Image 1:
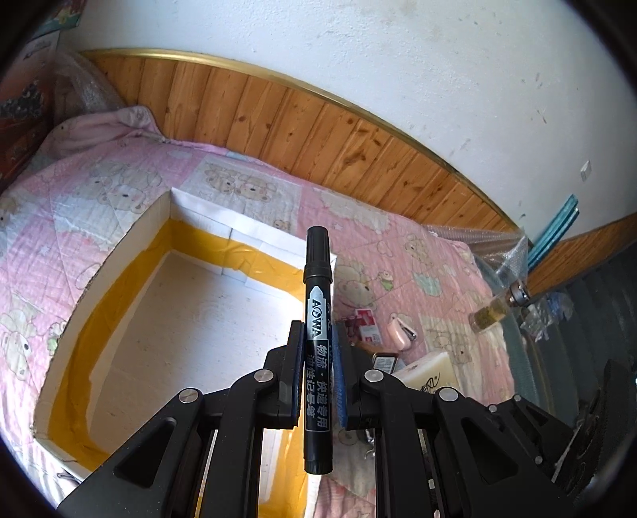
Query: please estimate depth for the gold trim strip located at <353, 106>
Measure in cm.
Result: About 53.1 centimetres
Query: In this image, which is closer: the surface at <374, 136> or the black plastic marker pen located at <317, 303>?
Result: The black plastic marker pen located at <317, 303>
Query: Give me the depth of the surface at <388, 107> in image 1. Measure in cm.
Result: About 53.8 centimetres
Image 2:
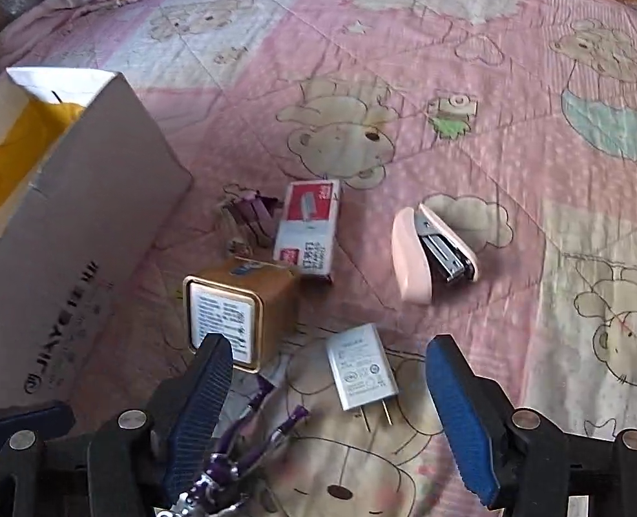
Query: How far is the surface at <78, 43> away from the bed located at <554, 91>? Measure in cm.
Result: About 64.5 centimetres
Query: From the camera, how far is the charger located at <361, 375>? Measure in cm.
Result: About 19.0 centimetres
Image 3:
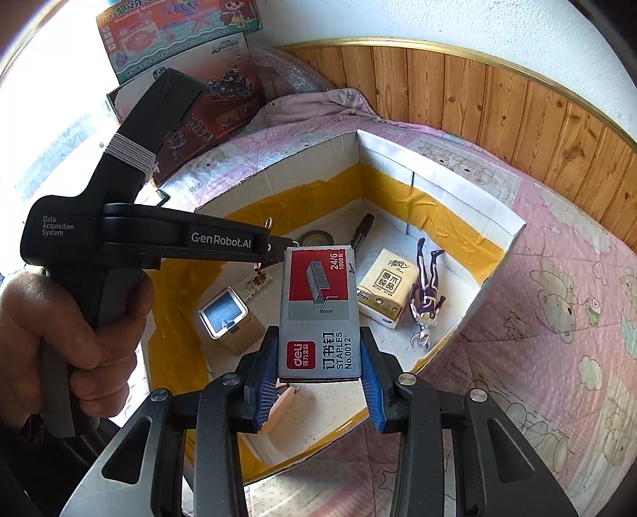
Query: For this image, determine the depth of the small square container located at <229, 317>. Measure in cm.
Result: About 22.0 centimetres
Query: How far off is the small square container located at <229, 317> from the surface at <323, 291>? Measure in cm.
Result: About 14.3 centimetres
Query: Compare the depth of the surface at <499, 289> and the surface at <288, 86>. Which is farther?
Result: The surface at <288, 86>
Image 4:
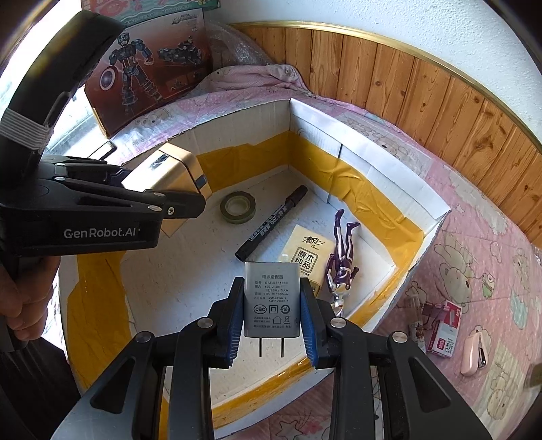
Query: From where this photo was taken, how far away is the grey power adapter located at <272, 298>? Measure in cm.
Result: About 10.5 centimetres
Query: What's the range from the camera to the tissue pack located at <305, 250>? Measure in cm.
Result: About 21.7 centimetres
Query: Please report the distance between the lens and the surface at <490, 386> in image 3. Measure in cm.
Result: About 17.2 centimetres
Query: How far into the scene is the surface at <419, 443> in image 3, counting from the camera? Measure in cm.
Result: About 4.8 centimetres
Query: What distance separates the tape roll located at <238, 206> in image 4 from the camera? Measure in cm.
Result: About 28.9 centimetres
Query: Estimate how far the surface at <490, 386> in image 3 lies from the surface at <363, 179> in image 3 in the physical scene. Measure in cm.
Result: About 29.4 centimetres
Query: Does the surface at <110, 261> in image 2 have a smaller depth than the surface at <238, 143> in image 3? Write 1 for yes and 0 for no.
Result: 1
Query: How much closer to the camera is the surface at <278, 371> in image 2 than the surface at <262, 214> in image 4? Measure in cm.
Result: 7.4 centimetres
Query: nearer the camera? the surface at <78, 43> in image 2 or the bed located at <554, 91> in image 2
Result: The bed located at <554, 91> in image 2
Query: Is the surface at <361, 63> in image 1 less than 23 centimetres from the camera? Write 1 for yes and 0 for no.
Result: 0
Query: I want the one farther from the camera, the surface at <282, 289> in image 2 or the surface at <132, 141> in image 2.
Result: The surface at <132, 141> in image 2
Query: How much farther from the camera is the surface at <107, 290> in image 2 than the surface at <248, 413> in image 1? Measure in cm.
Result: 18.5 centimetres
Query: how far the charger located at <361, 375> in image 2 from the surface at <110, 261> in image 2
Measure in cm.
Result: About 18.0 centimetres
